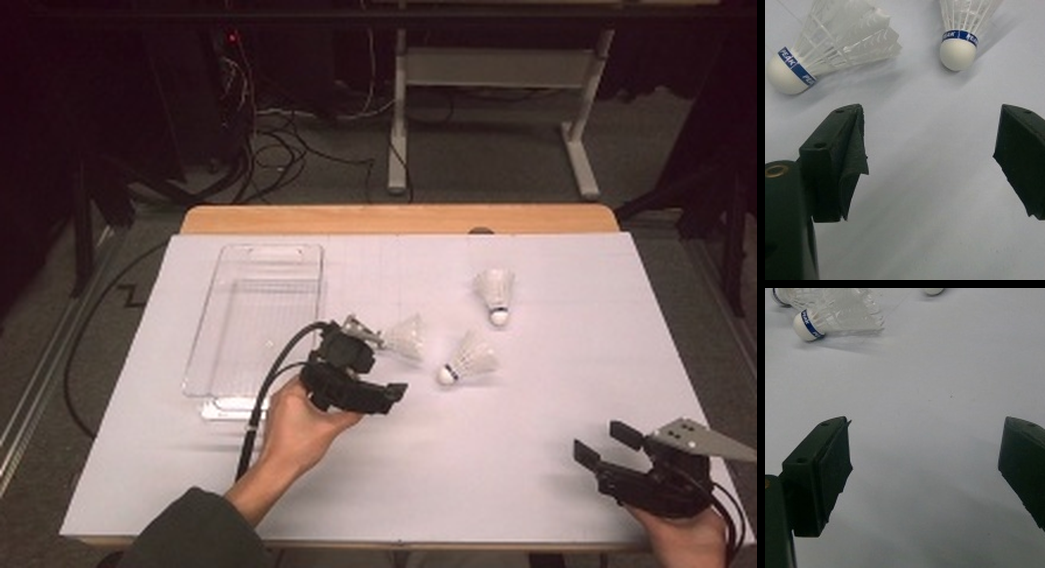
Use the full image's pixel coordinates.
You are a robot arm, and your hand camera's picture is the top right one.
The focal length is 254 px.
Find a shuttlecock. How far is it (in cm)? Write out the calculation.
Pixel: (828, 44)
Edges: (769, 60), (889, 16)
Span in pixels = √((889 - 769)² + (60 - 16)²) = 128 px
Actual span ≈ 7.6 cm
Distance = focal length × actual span / span in pixels = 254 × 7.6 / 128 = 15.1 cm
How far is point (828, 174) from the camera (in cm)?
7.7
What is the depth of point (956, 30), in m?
0.172
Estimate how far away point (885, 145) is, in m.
0.167
